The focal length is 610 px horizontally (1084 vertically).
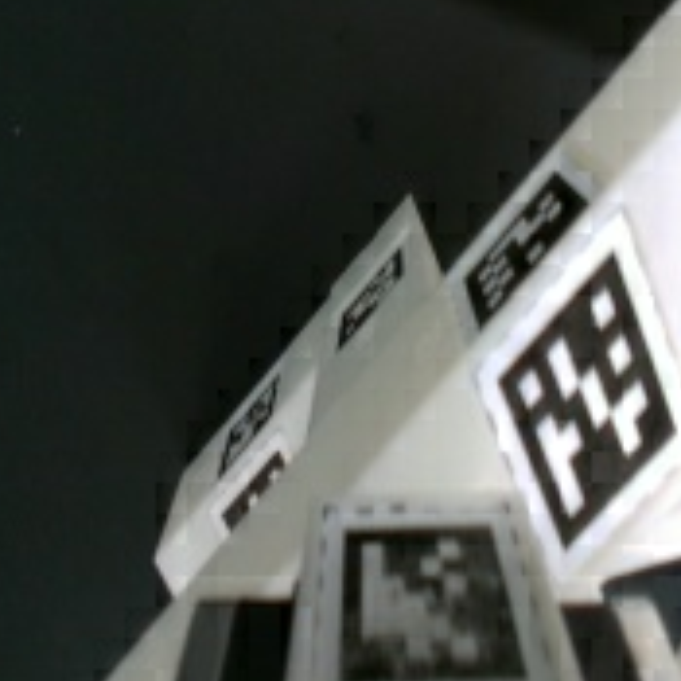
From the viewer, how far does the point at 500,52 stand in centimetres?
18.1

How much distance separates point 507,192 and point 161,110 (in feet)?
0.35

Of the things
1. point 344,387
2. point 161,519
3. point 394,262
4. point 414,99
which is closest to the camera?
point 344,387

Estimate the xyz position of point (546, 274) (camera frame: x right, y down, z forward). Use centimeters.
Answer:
(3.0, -0.5, 8.9)

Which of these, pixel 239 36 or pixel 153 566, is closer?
pixel 239 36

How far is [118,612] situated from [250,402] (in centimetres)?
6.7

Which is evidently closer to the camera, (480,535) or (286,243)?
(480,535)

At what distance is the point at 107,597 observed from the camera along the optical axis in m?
0.22

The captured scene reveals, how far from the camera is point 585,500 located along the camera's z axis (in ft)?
0.31

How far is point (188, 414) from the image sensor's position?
20.6 cm

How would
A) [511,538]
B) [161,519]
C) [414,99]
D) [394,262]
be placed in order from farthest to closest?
[161,519] > [414,99] > [394,262] > [511,538]

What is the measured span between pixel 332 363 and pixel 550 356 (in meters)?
0.07

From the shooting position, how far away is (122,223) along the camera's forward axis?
197 mm

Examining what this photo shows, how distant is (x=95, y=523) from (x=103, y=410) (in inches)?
0.92

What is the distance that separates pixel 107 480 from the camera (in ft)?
0.69

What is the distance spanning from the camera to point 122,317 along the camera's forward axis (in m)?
0.20

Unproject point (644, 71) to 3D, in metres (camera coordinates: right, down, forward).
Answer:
(0.050, -0.025, 0.098)

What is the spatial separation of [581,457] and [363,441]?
0.115ft

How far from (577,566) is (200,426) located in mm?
139

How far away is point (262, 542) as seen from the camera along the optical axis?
0.11 metres

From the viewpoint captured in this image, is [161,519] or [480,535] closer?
[480,535]

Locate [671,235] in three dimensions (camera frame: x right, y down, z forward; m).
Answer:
(0.048, -0.009, 0.087)

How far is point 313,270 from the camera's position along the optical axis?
19.6 cm
